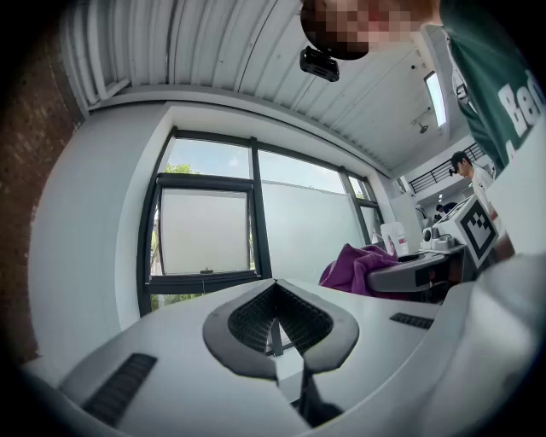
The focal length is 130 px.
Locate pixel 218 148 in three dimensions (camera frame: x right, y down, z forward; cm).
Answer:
(-61.5, -78.0, 128.3)

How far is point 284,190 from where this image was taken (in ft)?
4.679

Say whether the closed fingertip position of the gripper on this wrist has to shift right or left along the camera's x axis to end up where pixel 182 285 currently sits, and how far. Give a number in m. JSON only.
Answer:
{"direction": "left", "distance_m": 0.614}

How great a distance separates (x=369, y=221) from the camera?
2.088 meters

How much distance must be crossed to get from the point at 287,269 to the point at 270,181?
3.039 ft

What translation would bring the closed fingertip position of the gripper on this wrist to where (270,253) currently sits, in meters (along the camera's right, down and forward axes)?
(-0.032, 0.272, 1.009)

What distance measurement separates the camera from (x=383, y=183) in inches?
88.52

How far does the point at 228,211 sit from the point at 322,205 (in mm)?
1168

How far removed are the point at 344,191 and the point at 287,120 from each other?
1.450 meters

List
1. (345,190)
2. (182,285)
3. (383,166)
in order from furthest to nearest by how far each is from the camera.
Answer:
(383,166) → (345,190) → (182,285)

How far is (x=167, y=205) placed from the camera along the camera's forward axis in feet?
3.049

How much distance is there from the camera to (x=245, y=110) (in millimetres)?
1145

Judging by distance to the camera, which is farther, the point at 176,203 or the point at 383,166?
the point at 383,166

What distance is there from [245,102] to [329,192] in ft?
5.115

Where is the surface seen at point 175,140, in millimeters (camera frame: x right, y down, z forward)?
(-1066, -837, 1073)

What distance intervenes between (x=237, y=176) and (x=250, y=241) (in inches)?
26.53

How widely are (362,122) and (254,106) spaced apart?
5.386 feet

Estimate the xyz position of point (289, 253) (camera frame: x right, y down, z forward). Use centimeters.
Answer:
(15.4, 34.4, 120.6)

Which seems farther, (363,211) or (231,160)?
(363,211)

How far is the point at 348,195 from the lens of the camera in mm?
1958

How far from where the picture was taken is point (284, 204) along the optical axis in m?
1.366

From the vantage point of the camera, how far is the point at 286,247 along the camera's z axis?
1211mm

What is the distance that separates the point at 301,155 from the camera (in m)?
1.755

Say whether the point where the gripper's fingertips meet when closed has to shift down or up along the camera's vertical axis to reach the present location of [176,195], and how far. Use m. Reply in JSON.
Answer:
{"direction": "up", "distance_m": 0.251}

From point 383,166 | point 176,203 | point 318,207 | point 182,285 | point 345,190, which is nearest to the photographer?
point 182,285

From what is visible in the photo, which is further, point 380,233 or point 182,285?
point 380,233

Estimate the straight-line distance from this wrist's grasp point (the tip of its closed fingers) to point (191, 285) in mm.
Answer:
914
